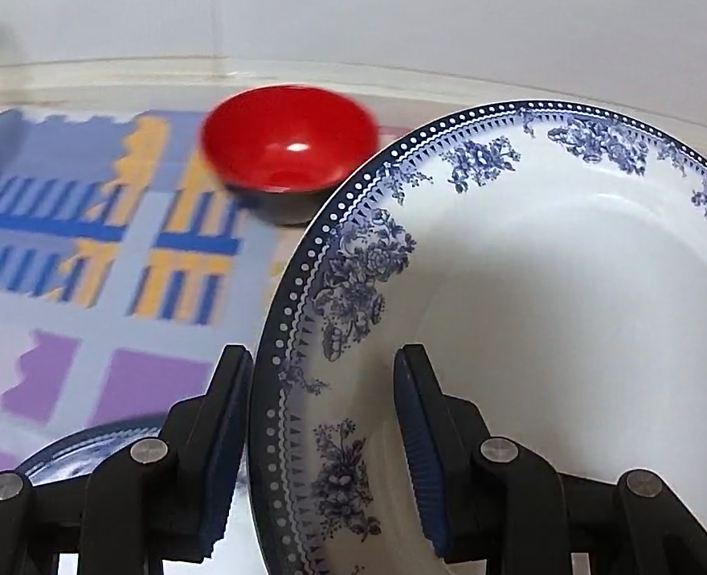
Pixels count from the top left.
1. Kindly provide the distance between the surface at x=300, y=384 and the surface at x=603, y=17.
39.5 centimeters
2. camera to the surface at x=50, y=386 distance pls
24.9 centimeters
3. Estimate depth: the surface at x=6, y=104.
38.0 centimeters
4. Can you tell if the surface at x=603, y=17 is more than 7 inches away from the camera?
yes
